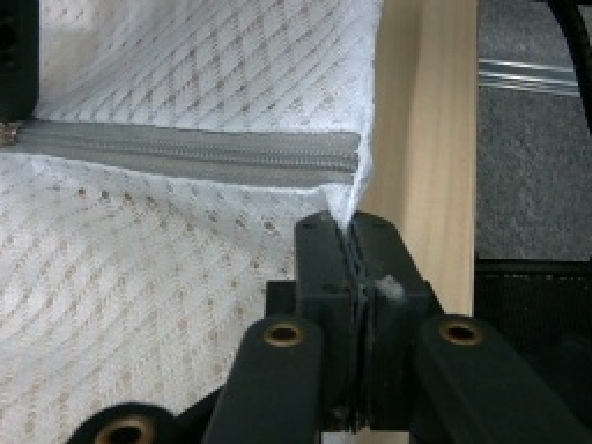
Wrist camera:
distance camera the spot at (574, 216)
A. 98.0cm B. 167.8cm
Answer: A
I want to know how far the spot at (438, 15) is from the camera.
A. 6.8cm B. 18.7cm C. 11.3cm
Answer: B
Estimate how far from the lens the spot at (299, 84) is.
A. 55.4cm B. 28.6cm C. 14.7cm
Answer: C
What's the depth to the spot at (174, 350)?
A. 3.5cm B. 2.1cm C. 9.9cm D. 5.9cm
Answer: C
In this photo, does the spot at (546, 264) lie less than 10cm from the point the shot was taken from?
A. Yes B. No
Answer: B
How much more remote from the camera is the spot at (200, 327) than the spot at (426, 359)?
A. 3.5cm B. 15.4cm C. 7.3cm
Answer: A
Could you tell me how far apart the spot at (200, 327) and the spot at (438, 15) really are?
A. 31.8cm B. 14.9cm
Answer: B
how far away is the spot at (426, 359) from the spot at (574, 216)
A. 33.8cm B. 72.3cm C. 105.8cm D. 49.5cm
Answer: C
